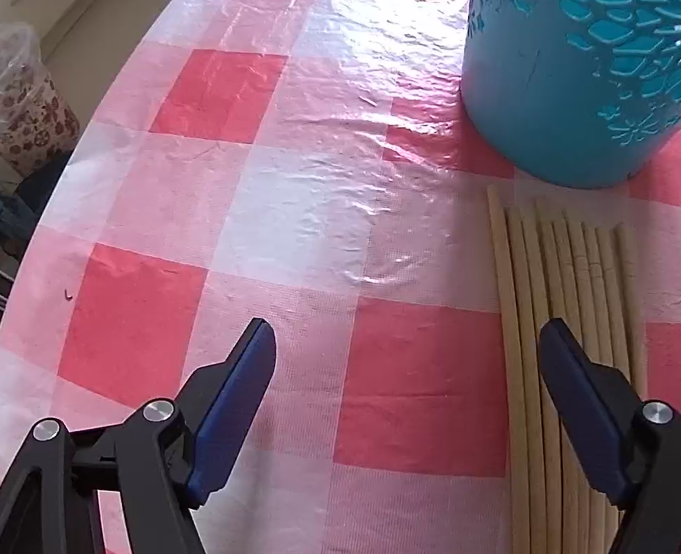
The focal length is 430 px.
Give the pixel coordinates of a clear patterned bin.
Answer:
[14,102]

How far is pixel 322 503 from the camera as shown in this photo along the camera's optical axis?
0.400 feet

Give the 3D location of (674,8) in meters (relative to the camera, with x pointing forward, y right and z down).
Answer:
(0.064, 0.080, -0.063)

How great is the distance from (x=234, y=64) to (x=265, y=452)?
0.173 metres

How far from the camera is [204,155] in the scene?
0.170 m

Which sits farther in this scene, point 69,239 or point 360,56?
point 360,56

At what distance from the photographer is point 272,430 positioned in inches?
5.17

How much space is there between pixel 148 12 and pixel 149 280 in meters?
1.104

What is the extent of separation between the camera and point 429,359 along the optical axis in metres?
0.137

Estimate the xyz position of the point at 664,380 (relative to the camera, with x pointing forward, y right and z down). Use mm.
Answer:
(124, 119, 45)

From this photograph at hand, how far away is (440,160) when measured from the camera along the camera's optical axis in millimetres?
164

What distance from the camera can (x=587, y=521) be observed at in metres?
0.109

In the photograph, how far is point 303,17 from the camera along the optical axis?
19.9 centimetres

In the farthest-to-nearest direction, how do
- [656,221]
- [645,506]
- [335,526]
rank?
[656,221]
[335,526]
[645,506]

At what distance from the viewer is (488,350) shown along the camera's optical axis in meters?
0.136

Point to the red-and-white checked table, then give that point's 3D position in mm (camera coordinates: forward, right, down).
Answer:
(281, 191), at (163, -23, -33)

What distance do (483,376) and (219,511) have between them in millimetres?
98

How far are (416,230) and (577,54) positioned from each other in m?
0.083

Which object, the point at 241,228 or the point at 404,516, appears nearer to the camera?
the point at 404,516
